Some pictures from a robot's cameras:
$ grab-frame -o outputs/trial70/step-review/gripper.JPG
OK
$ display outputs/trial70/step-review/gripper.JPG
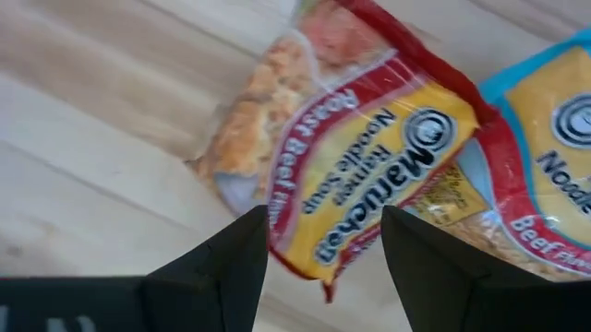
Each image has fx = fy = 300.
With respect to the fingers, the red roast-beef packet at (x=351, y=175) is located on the right.
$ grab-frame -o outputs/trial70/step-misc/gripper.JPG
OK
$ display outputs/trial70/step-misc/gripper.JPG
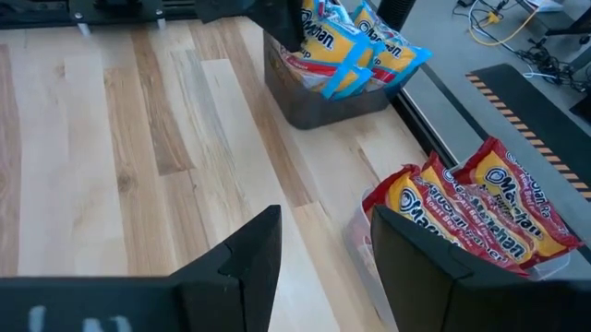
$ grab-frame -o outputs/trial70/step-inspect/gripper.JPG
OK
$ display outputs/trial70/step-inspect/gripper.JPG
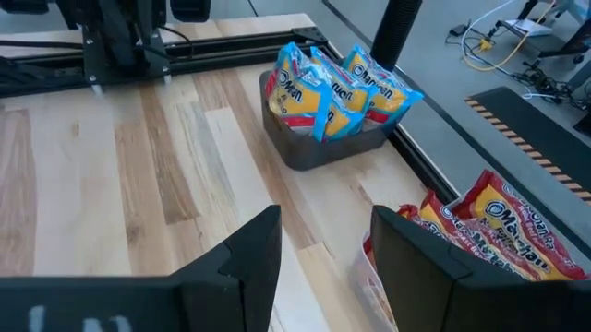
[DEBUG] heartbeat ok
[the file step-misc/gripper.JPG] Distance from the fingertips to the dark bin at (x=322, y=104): 29.2cm.
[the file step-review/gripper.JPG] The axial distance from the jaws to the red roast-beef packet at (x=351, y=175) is 3.9cm.
